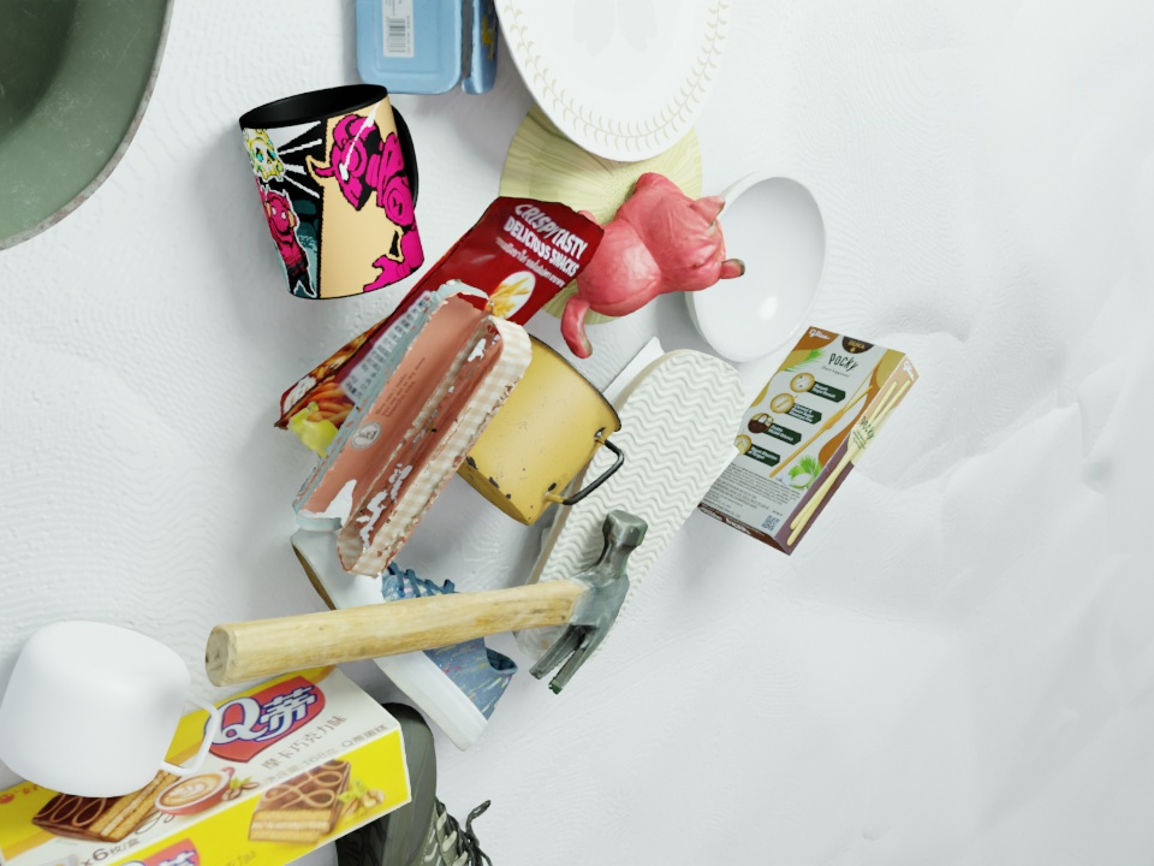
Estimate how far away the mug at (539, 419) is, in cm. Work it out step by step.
Edge pixels: (580, 372), (504, 512)
Real size parallel to the image plane ≈ 10.6 cm
Size in the image = √((580 − 504)² + (512 − 372)²) = 159 px
Focal length ≈ 1100 px
Distance from the camera = focal length × real size ÷ size in the image = 1100 × 10.6 ÷ 159 = 73.3 cm
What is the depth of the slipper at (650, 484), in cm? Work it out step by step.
Edge pixels: (733, 366), (520, 660)
Real size parallel to the image plane ≈ 27.2 cm
Size in the image = √((733 − 520)² + (660 − 366)²) = 363 px
Distance from the camera = focal length × real size ÷ size in the image = 1100 × 27.2 ÷ 363 = 82.4 cm
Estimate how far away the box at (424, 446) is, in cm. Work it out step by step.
Edge pixels: (517, 323), (341, 567)
Real size parallel to the image plane ≈ 16.8 cm
Size in the image = √((517 − 341)² + (567 − 323)²) = 301 px
Distance from the camera = focal length × real size ÷ size in the image = 1100 × 16.8 ÷ 301 = 61.4 cm
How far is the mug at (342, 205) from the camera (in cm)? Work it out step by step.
Edge pixels: (312, 90), (371, 291)
Real size parallel to the image plane ≈ 12.0 cm
Size in the image = √((371 − 312)² + (291 − 90)²) = 209 px
Distance from the camera = focal length × real size ÷ size in the image = 1100 × 12.0 ÷ 209 = 63.2 cm
